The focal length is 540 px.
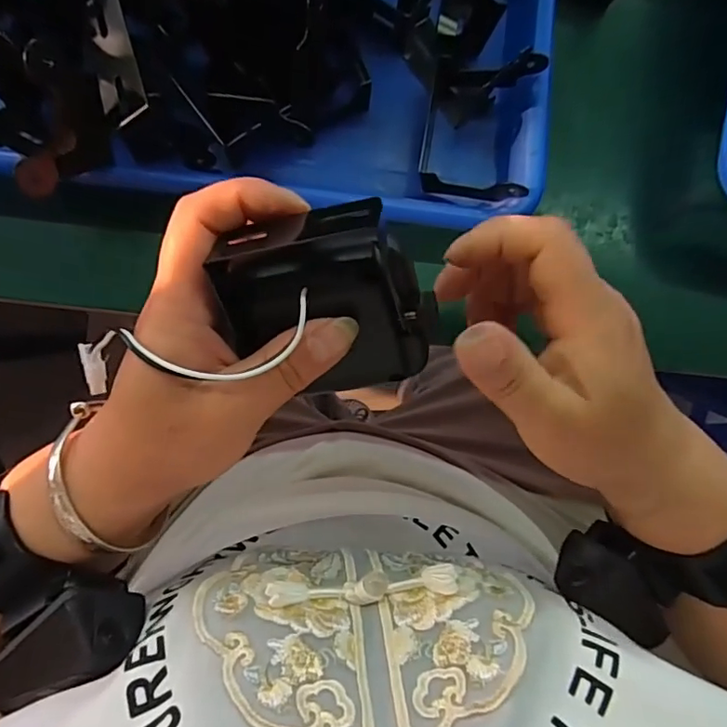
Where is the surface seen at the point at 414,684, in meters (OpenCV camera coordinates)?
(0.018, 0.112, 0.187)

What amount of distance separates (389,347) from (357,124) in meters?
0.140

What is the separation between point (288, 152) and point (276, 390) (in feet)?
0.487

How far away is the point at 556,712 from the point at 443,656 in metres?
0.040

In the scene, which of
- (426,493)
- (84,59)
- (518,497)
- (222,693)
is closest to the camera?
(222,693)

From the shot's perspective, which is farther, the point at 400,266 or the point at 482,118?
the point at 482,118

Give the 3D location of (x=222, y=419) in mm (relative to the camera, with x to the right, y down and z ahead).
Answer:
(-49, 20, 188)

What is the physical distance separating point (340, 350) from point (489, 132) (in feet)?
0.568

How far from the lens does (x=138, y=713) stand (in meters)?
0.170

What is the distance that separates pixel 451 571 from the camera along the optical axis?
21.7cm

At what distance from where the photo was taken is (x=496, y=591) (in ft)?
0.718

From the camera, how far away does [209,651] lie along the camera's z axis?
18.6 cm

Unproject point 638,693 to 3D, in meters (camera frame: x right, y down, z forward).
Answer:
(0.096, 0.115, 0.188)

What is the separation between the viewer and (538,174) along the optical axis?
0.268m

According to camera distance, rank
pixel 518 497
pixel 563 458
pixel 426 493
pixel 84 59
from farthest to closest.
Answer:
1. pixel 518 497
2. pixel 426 493
3. pixel 84 59
4. pixel 563 458

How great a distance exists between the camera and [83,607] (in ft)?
0.649

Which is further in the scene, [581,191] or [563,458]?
[581,191]

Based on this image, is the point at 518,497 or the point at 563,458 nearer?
the point at 563,458

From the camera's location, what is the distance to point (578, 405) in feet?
0.619

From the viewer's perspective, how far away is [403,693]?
7.29 inches

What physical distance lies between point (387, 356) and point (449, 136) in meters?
0.152

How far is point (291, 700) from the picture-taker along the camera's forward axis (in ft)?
0.583

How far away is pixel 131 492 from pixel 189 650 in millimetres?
61
